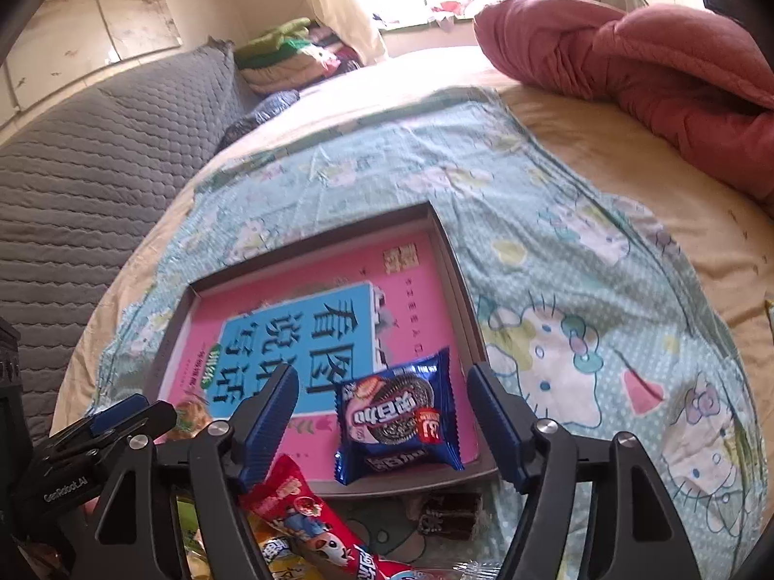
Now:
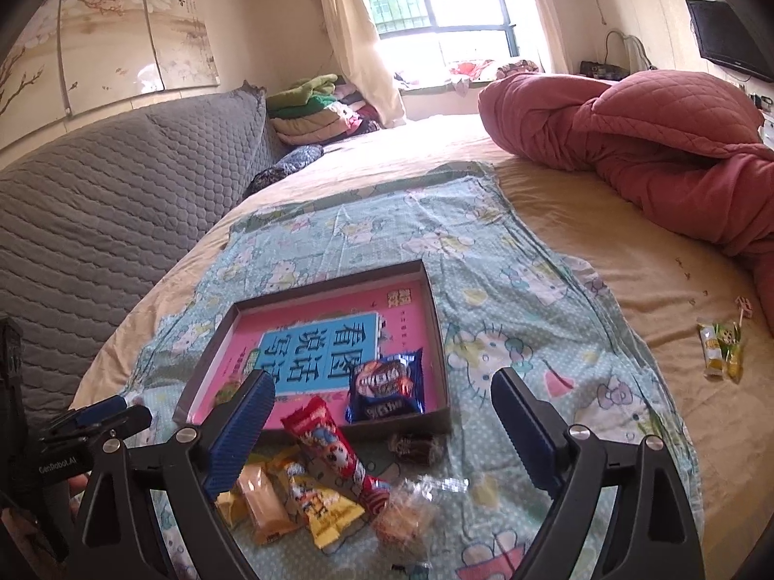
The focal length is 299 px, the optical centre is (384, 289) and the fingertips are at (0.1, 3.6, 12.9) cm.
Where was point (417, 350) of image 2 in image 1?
[439, 351]
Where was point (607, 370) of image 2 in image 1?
[693, 365]
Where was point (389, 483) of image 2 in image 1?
[414, 568]
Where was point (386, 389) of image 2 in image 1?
[396, 430]
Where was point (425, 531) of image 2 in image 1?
out of view
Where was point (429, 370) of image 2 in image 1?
[461, 381]
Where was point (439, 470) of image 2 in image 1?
[484, 541]
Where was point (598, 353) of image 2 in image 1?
[678, 338]
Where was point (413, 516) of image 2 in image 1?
out of view
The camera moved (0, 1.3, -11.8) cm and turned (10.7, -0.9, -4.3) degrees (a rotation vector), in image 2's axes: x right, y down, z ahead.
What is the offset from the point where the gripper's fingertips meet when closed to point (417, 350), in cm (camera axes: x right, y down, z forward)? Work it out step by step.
Same point in image 1: (439, 351)
Lens distortion: small
Without the rotation = (439, 351) rotated by (-10.7, 0.9, 4.3) degrees = (440, 417)
Parallax in y = 417 − 350 = 67 px
Pixels from centre = 417 − 289 = 128 px
Depth = (focal length × move down − pixels from centre × move ahead) / parallax = (299 × 1.3 − 128 × (-11.8)) / 67 = (388.7 − (-1510.4)) / 67 = 1899.1 / 67 = 28.3 cm
Right of the camera = (x − centre x) × depth / focal length = (417 − 384) × 28.3 / 299 = 3.1 cm
Down from the camera = (y − centre y) × depth / focal length = (350 − 289) × 28.3 / 299 = 5.8 cm
Offset = (right, down, depth) − fingertips = (3.1, 5.8, 28.3) − (0.1, 3.6, 12.9) = (3.0, 2.2, 15.4) cm
Would closing now pinch that exact spot? no
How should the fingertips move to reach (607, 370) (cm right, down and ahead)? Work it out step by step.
Same point in image 1: (693, 365)
Lens distortion: too large to triangulate
Depth by eye ≈ 21.6 cm
Right of the camera ≈ 20.9 cm
Down from the camera ≈ 7.6 cm
Offset = (right, down, depth) − fingertips = (20.9, 7.6, 21.6) − (0.1, 3.6, 12.9) = (20.8, 4.0, 8.7) cm
Would closing now pinch that exact spot? no
